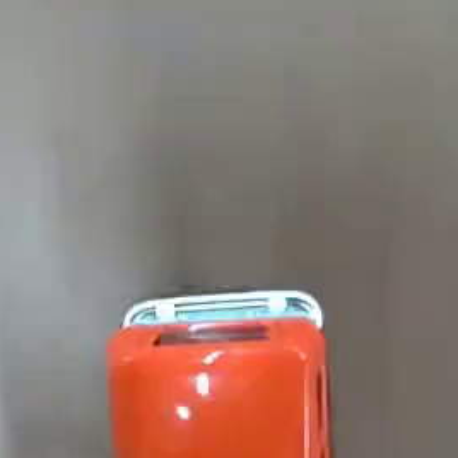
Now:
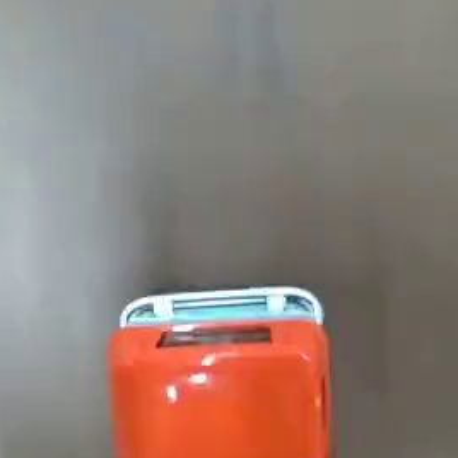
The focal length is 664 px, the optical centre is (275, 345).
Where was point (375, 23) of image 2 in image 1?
out of view
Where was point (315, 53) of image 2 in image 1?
out of view
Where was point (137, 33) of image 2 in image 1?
out of view
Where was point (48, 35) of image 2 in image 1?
out of view
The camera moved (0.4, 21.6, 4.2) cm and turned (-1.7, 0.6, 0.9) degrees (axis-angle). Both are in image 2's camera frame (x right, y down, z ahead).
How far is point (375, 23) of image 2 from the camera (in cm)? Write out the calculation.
In image 1: out of view, so can't triangulate
Depth by eye ≈ 16.8 cm
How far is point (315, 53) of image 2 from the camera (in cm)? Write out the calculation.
In image 1: out of view, so can't triangulate
Depth by eye ≈ 16.8 cm
